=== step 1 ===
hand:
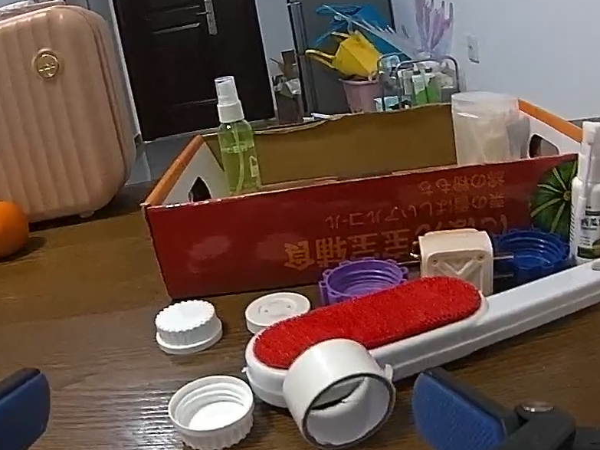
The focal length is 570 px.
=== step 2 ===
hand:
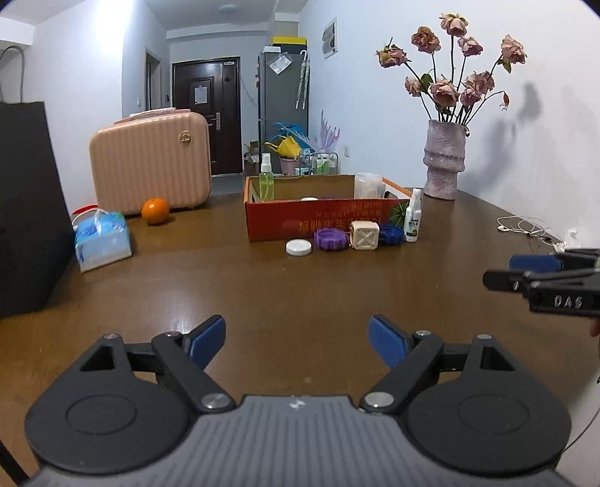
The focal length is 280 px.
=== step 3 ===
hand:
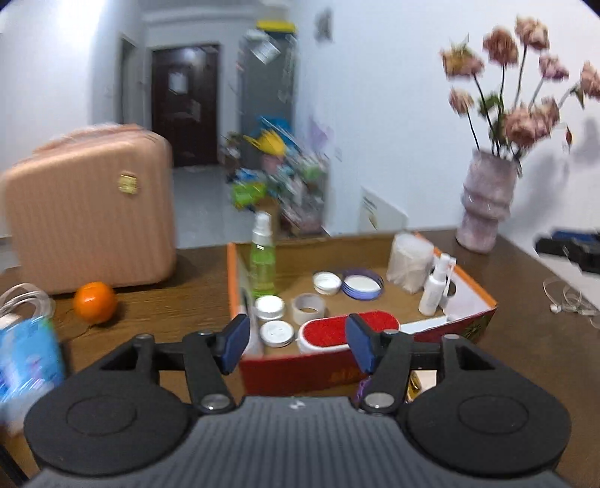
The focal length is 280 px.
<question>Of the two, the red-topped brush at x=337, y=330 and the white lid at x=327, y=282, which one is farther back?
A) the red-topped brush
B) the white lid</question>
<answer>B)</answer>
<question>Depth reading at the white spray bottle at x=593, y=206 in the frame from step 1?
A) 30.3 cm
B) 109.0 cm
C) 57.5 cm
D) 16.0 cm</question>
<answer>A)</answer>
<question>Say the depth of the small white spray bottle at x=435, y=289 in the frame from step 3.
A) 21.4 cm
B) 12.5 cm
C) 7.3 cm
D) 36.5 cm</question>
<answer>D)</answer>
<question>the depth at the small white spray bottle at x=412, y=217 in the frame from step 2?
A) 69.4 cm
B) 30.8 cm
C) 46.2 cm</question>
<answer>C)</answer>
